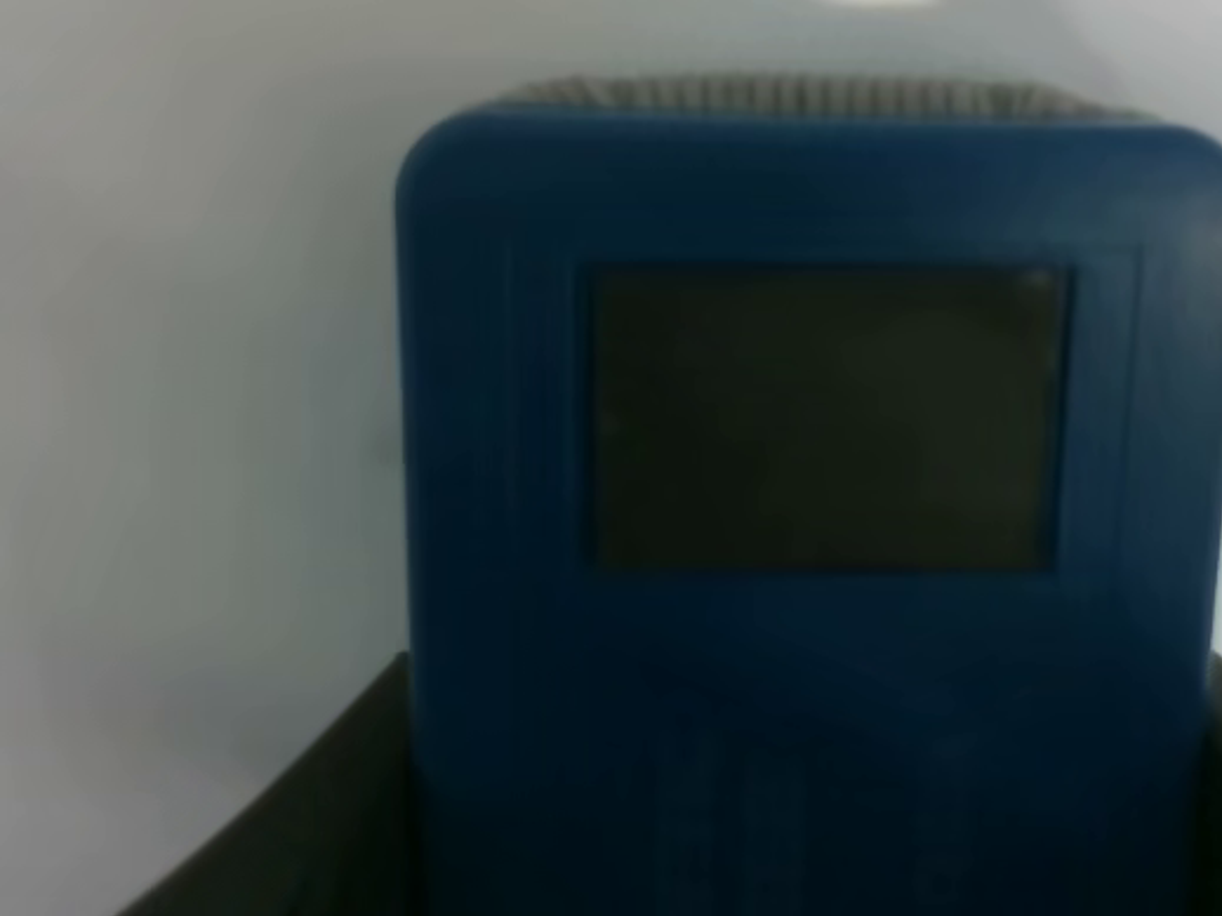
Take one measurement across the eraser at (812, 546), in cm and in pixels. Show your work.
Real size: about 5.8 cm
Opposite edges: (410, 546), (1218, 546)
Size in pixels = 1218 - 410 = 808 px
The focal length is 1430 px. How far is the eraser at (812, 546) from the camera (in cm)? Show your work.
Depth = focal length * real size / size in pixels = 1430 * 5.8 / 808 = 10.3 cm
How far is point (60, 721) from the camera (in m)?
0.148
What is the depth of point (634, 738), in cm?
10.3
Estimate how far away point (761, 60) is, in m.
0.141
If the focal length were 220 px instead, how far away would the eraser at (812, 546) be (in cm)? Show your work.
Depth = focal length * real size / size in pixels = 220 * 5.8 / 808 = 1.6 cm
